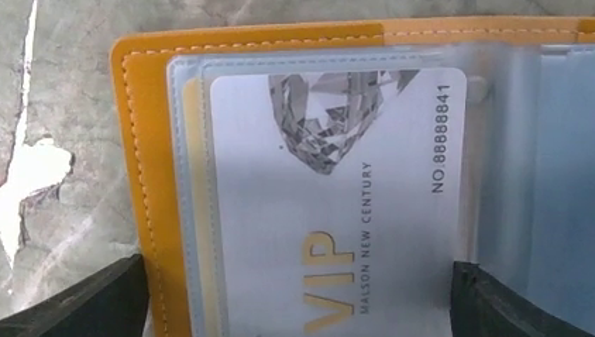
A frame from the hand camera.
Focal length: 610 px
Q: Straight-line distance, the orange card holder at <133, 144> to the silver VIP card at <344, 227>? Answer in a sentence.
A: Taking depth into account, the orange card holder at <133, 144> and the silver VIP card at <344, 227> are 0.049 m apart.
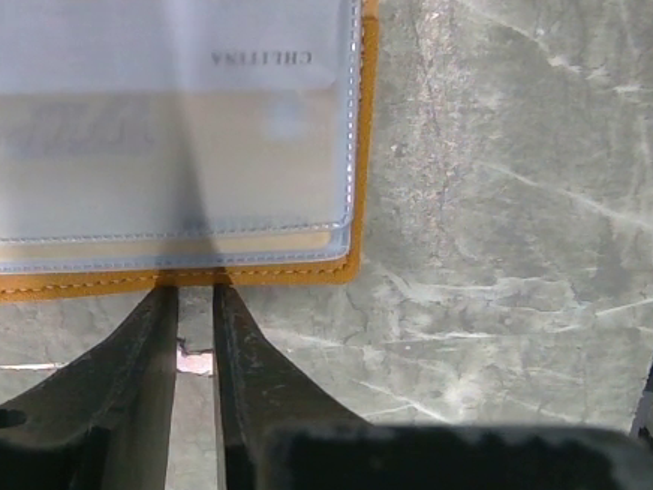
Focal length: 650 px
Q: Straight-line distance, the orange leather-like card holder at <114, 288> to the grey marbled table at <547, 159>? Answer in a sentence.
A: Taking depth into account, the orange leather-like card holder at <114, 288> and the grey marbled table at <547, 159> are 0.098 m apart.
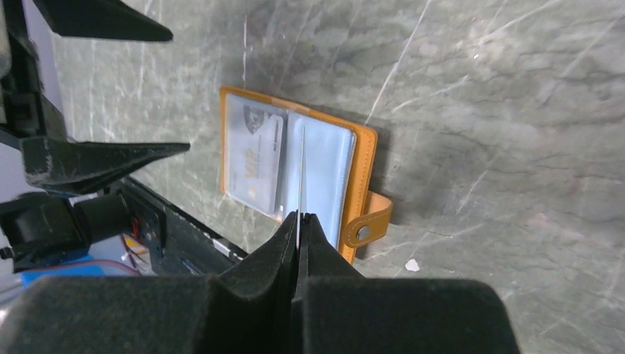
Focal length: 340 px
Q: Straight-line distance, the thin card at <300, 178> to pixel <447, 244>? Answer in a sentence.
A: Taking depth into account, the thin card at <300, 178> and pixel <447, 244> are 0.109 m apart.
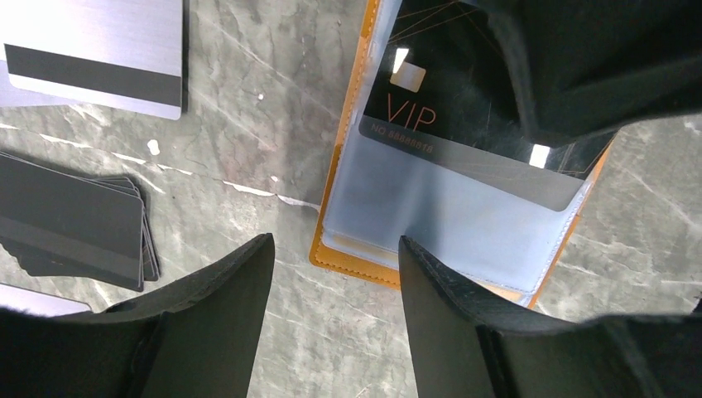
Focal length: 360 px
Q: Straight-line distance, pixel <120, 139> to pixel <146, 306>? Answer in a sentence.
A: Taking depth into account, pixel <120, 139> and pixel <146, 306> are 0.130 m apart.
